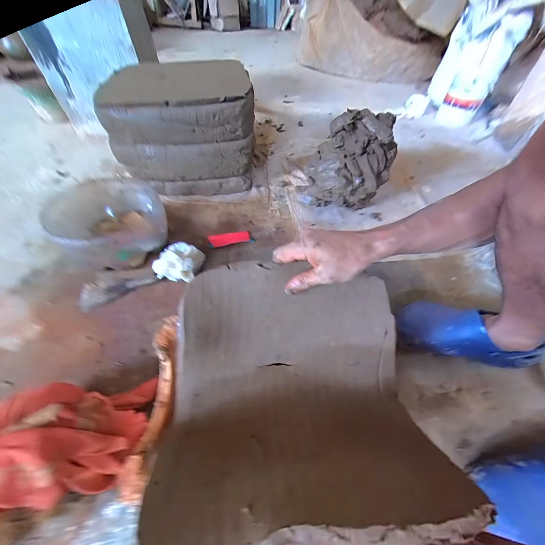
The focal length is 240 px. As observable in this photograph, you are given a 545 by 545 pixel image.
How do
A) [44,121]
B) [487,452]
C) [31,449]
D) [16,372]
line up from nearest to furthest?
1. [31,449]
2. [487,452]
3. [16,372]
4. [44,121]

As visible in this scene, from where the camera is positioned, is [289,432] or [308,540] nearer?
[308,540]

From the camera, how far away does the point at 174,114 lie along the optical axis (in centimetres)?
56.7

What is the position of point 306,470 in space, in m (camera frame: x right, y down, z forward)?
(0.035, 0.206, 0.248)

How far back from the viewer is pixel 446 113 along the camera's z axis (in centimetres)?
117.5

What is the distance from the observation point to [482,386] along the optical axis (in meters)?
0.452

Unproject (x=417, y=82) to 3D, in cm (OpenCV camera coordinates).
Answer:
(92.2, -121.0, 151.5)

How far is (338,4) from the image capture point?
1.330m

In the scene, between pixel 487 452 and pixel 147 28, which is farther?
pixel 147 28

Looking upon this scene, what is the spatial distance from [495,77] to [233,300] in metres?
1.569

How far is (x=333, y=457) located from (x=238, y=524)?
121 mm

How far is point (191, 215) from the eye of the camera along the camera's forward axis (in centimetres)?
74.1

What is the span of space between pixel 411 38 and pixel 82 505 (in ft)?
7.721

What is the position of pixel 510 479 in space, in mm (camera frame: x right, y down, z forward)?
(333, 289, 333)

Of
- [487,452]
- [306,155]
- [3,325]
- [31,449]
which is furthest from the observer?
[306,155]

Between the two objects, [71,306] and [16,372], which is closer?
[16,372]

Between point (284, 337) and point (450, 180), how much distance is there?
0.954 metres

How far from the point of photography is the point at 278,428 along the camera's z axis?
30.9 cm

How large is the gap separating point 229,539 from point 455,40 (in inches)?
73.79

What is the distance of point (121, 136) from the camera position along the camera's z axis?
0.635 metres

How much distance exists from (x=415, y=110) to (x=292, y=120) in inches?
25.45

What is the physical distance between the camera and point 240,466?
10.22 inches

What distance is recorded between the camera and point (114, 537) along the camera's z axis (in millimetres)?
323
